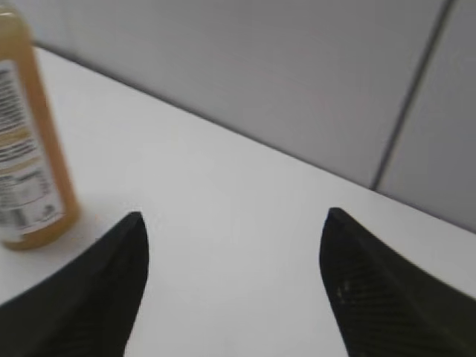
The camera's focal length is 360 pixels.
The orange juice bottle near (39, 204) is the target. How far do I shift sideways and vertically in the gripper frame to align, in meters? 0.111 left, then 0.034 down
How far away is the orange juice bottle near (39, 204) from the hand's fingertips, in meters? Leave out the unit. 0.144
